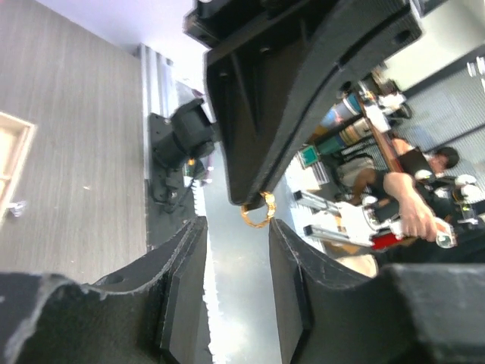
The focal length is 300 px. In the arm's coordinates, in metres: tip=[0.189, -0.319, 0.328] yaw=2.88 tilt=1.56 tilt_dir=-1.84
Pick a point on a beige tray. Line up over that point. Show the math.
Beige tray: at (17, 133)
Going straight down, the gripper lands at: (43, 332)
Gap right in the picture: about -0.123 m
Gap up in the picture: about 0.220 m
Picture right, in the arm's axes = (cos(yaw), sin(yaw)) = (cos(2.88), sin(2.88)) = (-0.966, 0.259)
Picture up, in the arm's axes = (-sin(yaw), cos(yaw)) = (-0.259, -0.966)
Move = gap right * picture right + gap up * picture up = -0.123 * (-0.966, 0.259) + 0.220 * (-0.259, -0.966) = (0.062, -0.244) m
Target = tip + move = (0.189, -0.319) + (0.062, -0.244) = (0.251, -0.563) m
Length of the move = sqrt(0.062^2 + (-0.244)^2) = 0.252 m
Lined up before the move (within 0.02 m)? 0.252 >= 0.02, so no
